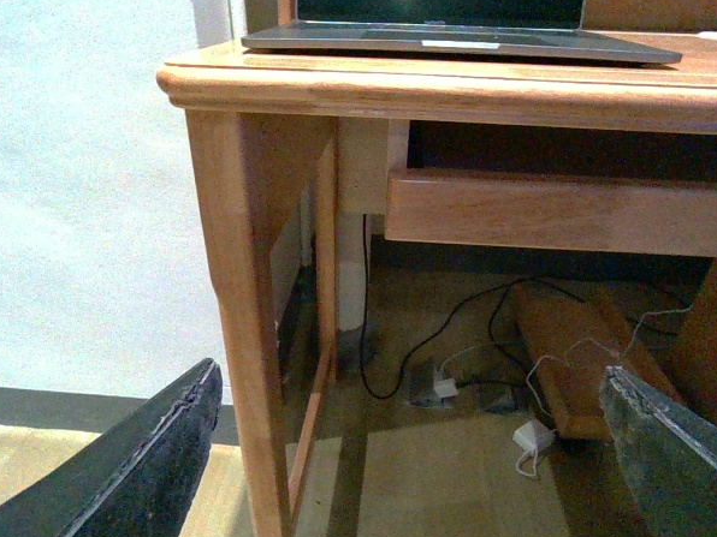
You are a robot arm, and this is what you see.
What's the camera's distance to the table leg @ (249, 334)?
40.7 cm
